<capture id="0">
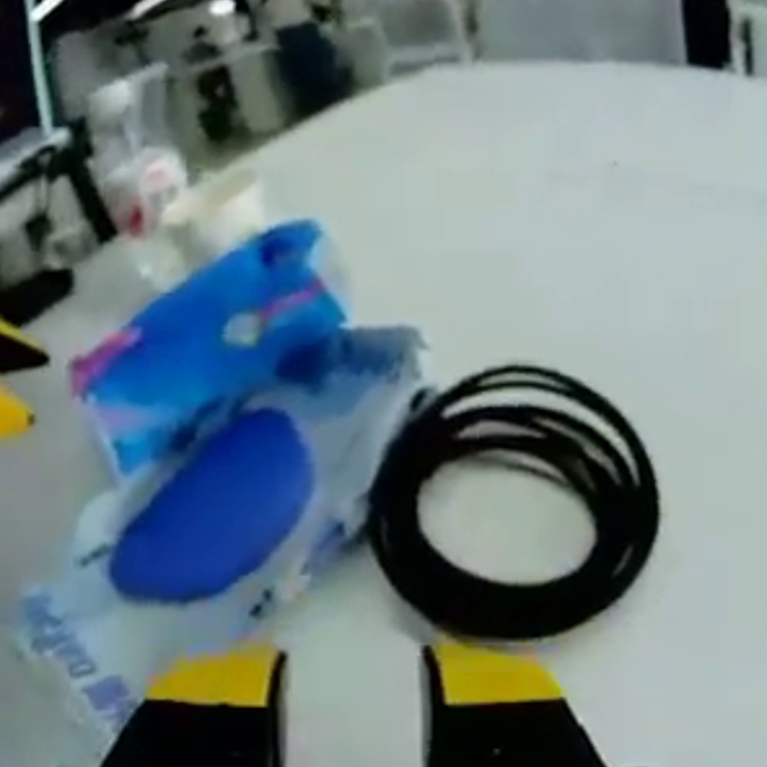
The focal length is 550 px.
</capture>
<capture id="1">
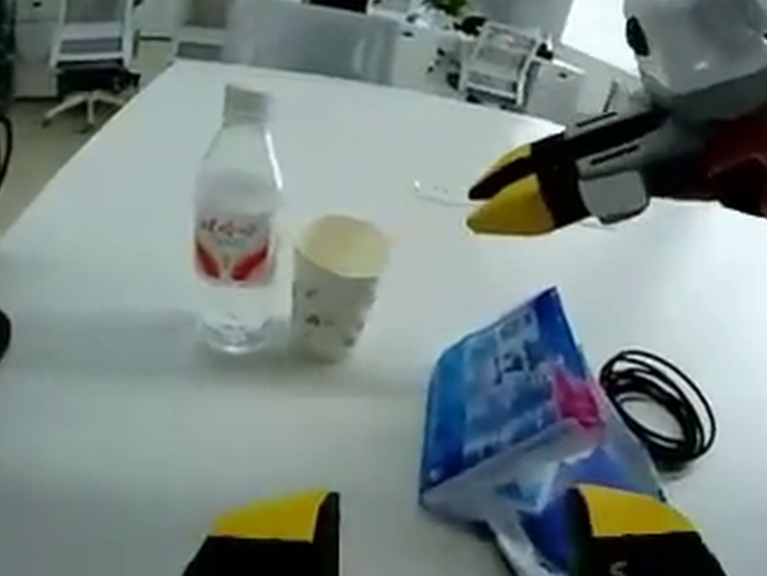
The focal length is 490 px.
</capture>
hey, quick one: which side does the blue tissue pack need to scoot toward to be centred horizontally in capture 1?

Left

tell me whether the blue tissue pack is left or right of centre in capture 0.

Left

